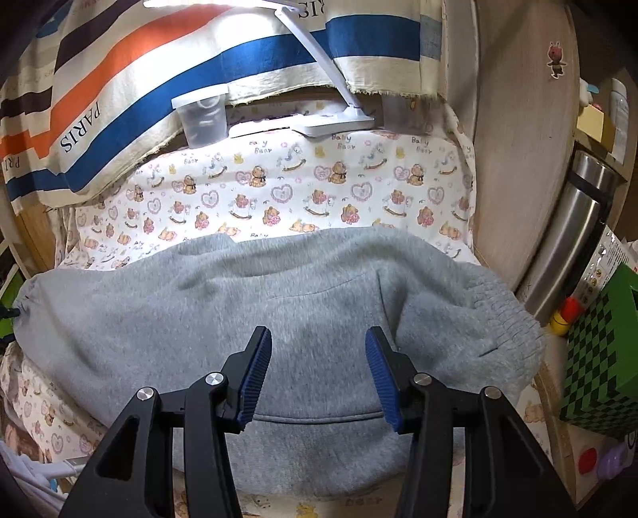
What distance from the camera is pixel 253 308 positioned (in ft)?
0.73

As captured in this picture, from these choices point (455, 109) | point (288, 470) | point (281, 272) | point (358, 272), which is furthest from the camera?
point (455, 109)

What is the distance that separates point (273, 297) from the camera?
9.27 inches

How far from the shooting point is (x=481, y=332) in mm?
148

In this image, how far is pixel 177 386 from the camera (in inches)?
6.59

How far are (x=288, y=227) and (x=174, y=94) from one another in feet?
1.12

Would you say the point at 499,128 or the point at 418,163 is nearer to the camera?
the point at 499,128

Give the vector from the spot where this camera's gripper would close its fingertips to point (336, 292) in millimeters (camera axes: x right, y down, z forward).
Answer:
(14, -15, 89)

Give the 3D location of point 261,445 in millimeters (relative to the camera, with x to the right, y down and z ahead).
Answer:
(-37, 114, 124)

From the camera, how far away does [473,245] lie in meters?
0.36

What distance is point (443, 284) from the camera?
188mm

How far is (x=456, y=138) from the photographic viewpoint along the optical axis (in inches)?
12.90

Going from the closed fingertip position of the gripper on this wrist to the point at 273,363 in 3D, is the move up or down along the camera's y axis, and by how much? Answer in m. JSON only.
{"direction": "down", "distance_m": 0.038}

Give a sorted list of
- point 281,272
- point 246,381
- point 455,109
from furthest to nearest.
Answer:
point 455,109
point 281,272
point 246,381

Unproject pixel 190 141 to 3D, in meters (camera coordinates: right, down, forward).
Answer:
(-0.232, -0.227, 0.352)

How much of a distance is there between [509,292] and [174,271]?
364 mm

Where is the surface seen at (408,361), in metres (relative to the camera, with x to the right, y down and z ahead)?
(0.035, 0.036, 0.086)

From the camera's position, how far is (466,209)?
36.4 cm

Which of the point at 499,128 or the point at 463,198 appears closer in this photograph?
the point at 499,128

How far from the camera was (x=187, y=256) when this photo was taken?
28.1cm

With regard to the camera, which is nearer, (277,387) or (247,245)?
(277,387)

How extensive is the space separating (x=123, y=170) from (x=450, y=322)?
1.856 feet

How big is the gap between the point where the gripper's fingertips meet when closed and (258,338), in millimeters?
38

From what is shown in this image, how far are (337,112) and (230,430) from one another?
464 mm

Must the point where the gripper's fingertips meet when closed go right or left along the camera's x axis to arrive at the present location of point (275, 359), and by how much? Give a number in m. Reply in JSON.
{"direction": "left", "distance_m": 0.036}

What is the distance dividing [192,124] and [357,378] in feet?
1.44

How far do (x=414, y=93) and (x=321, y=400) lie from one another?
14.14 inches
